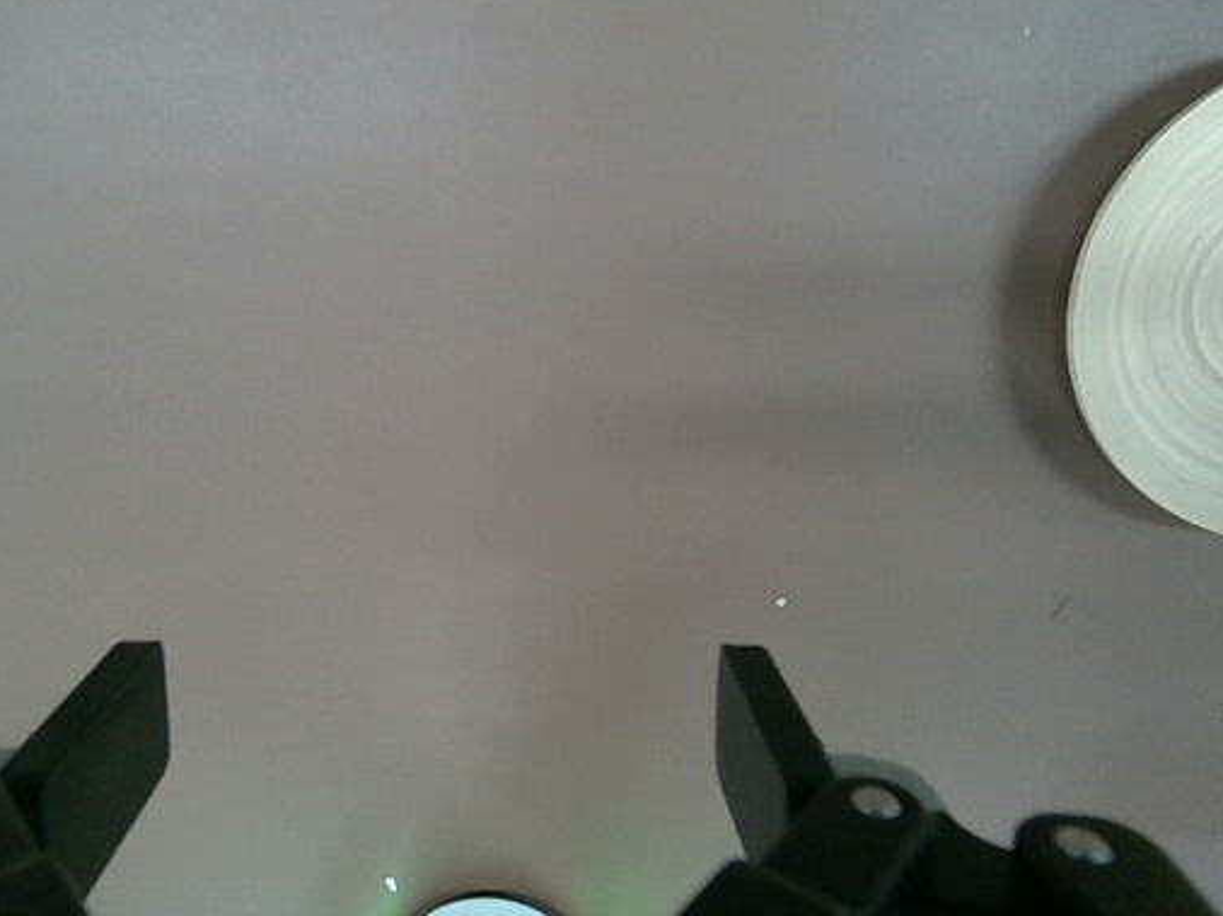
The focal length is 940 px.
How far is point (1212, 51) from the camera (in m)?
0.56
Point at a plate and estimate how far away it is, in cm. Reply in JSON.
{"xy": [1166, 305], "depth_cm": 56.0}
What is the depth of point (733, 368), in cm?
60.9
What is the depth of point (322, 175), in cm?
59.9
